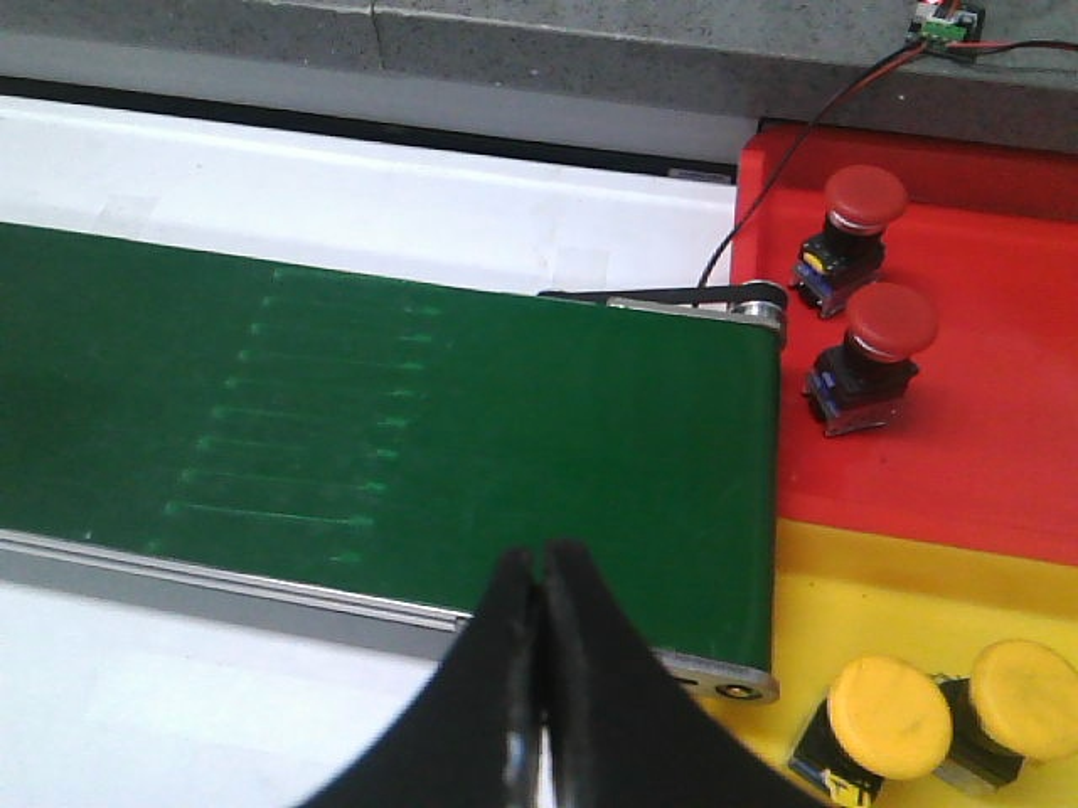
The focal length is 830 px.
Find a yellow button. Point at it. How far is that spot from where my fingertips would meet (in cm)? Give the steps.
Where the fingertips would meet: pixel (554, 612), depth ≈ 11.7 cm
Yellow button: pixel (888, 714), depth ≈ 26.6 cm
Forward = object depth - fingertip depth = 26.6 - 11.7 = 14.9 cm
Right of the fingertips ≈ 11.0 cm
Down from the fingertips ≈ 7.3 cm
Straight-line distance = √(forward² + right² + down²) = √(14.9² + 11.0² + 7.3²) = 19.9 cm
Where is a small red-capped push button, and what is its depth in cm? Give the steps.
Position in the image: (893, 318)
Edge pixels: (850, 334), (934, 306)
Apparent size = √((934 - 850)² + (334 - 306)²) = 89 px
Real size ≈ 3.8 cm
Depth = focal length × real size / apparent size = 830 × 3.8 / 89 = 35.4 cm
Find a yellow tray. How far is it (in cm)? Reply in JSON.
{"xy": [854, 593], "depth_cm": 36.8}
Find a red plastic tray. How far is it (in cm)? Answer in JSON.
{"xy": [974, 470], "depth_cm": 39.9}
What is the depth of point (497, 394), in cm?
34.9
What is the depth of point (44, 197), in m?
0.513
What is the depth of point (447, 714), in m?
0.073
